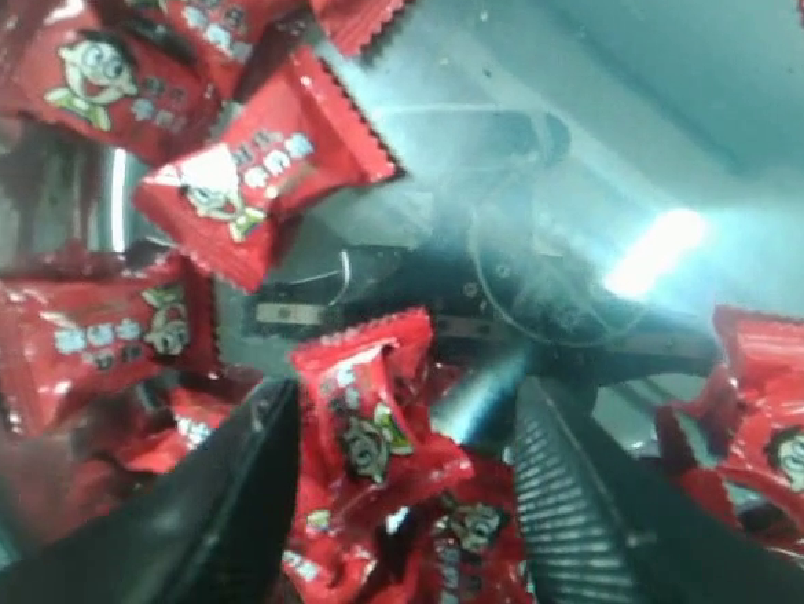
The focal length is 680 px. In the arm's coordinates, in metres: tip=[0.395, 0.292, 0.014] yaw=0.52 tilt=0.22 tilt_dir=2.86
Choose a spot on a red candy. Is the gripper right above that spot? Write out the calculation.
Red candy: pixel (298, 143)
Going straight down, the gripper lands at: (414, 416)
Error right in the image ≈ -0.025 m
Error up in the image ≈ 0.048 m
Image right, in the arm's axes = (cos(yaw), sin(yaw)) = (cos(0.52), sin(0.52)) = (0.868, 0.497)
Image up, in the arm's axes = (-sin(yaw), cos(yaw)) = (-0.497, 0.868)
Move = error right × image right + error up × image up = -0.025 × (0.868, 0.497) + 0.048 × (-0.497, 0.868) = (-0.046, 0.029) m
Goal = tip + move = (0.395, 0.292) + (-0.046, 0.029) = (0.349, 0.321) m
Distance to move = √((-0.046)² + 0.029²) = 0.054 m
Lined up (within 0.02 m)? 0.054 ≥ 0.02, so no
